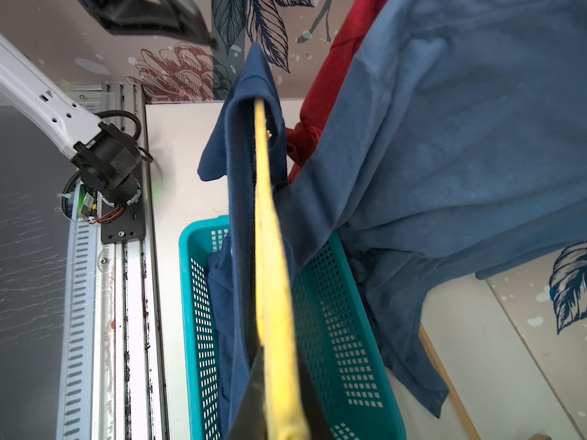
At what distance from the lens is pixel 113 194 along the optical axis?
0.43 metres

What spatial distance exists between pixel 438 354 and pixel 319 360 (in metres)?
0.25

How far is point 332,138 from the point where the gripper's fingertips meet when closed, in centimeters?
16.7

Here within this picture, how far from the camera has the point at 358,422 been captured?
0.39 m

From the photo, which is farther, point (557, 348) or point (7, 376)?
point (557, 348)

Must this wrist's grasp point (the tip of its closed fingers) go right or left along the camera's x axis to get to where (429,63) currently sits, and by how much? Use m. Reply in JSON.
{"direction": "right", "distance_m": 0.107}

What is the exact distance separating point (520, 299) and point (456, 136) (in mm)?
562

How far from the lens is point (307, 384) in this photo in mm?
71

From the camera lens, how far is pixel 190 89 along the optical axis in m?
0.68

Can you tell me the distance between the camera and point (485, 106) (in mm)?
229

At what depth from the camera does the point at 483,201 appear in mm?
316

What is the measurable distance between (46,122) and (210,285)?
1.038 ft

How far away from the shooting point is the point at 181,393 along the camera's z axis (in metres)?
0.38

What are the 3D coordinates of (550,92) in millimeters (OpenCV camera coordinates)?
(206, -96, 212)

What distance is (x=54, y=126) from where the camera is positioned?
314 millimetres

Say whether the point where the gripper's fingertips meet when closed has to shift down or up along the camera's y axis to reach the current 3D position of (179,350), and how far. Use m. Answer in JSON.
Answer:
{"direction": "down", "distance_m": 0.153}

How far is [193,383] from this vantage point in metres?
0.30

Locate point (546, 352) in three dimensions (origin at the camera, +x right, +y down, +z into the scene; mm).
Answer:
(544, 267, 575)

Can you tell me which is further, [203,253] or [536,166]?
[203,253]

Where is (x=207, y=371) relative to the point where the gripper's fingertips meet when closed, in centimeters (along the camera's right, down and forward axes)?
(-11.6, 15.0, 24.9)

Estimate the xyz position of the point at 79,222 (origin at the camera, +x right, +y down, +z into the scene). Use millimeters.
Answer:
(-403, 4, 437)

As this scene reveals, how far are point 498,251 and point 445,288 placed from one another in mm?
224

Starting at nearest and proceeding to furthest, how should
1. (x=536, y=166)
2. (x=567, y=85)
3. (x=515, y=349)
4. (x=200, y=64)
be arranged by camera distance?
(x=567, y=85), (x=536, y=166), (x=515, y=349), (x=200, y=64)

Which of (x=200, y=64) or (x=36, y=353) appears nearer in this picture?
(x=36, y=353)

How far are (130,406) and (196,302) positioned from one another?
0.18 meters

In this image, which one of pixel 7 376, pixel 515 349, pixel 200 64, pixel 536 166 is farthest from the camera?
pixel 200 64

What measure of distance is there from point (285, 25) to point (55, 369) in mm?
797
